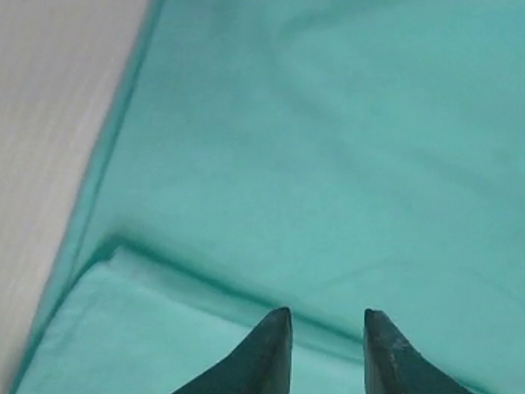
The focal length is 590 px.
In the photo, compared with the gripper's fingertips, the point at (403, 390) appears lower.
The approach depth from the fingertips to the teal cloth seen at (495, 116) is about 11.1cm.
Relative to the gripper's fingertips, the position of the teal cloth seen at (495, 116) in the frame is higher.
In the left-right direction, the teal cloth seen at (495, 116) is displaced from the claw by 6.8cm right.
